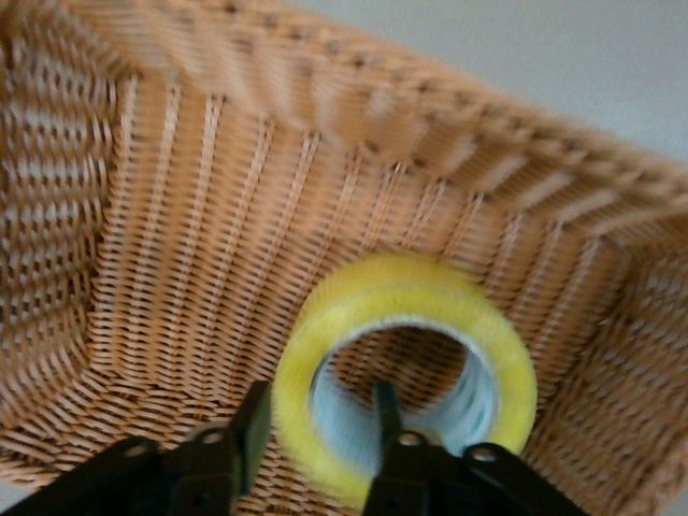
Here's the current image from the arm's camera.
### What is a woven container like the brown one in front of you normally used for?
It is normally used for holding, storing or carrying things.

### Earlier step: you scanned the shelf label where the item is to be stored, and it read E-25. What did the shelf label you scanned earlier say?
E-25

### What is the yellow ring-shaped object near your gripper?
It is a roll of tape.

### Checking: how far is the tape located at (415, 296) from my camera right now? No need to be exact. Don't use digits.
Sixteen centimetres

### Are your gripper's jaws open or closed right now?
Open

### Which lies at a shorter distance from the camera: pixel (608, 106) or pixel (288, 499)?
Pixel (608, 106)

